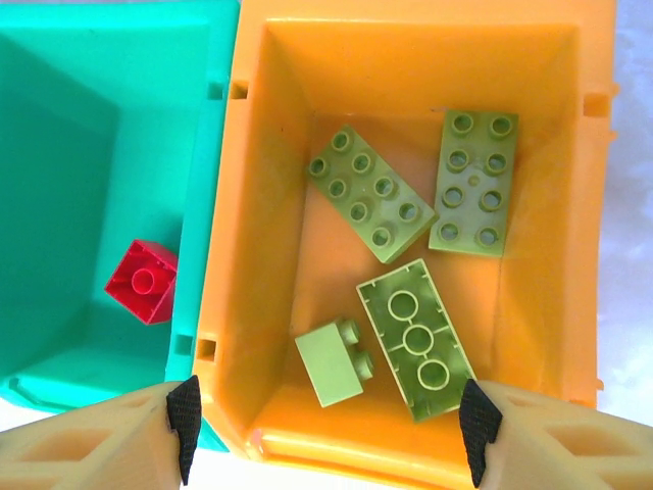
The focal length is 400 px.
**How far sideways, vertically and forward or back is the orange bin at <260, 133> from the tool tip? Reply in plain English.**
For the jaws to reach the orange bin at <260, 133>, they need to travel 2.4 cm left, 4.7 cm up and 7.9 cm forward.

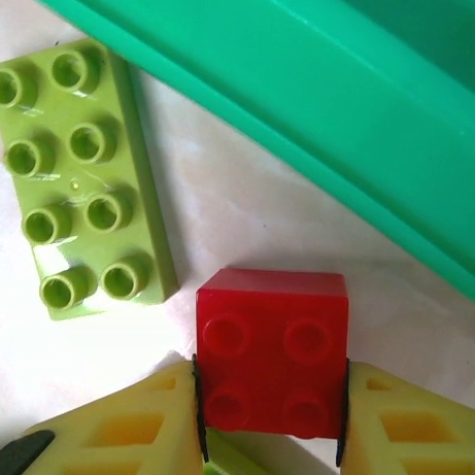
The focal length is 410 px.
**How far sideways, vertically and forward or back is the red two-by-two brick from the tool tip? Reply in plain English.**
For the jaws to reach the red two-by-two brick, they need to travel 0.0 cm left, 2.0 cm up and 0.5 cm back.

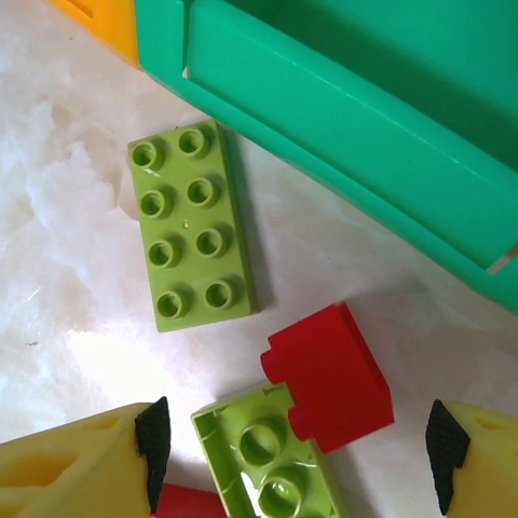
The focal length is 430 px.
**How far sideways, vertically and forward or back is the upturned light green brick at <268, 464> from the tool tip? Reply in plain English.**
For the jaws to reach the upturned light green brick at <268, 464>, they need to travel 0.8 cm left, 3.4 cm down and 1.7 cm forward.

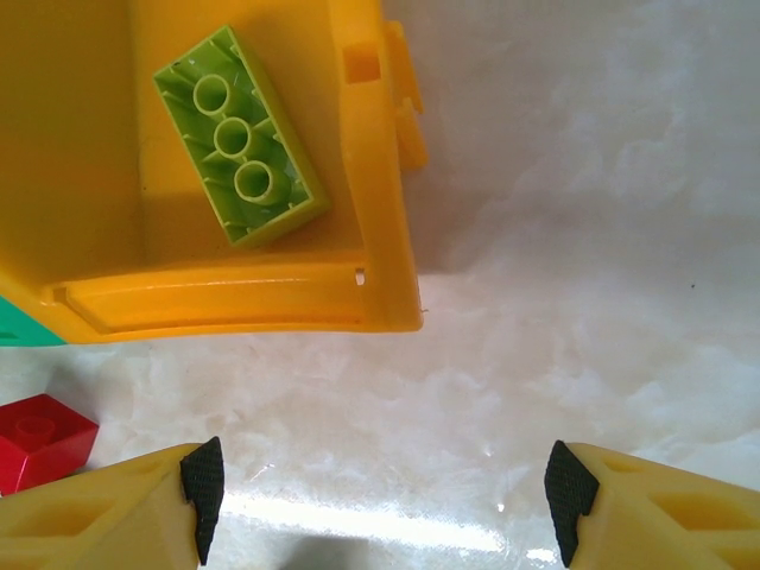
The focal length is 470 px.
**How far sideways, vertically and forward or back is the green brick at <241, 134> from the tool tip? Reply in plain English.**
For the jaws to reach the green brick at <241, 134>, they need to travel 4.6 cm left, 5.2 cm up and 9.3 cm forward.

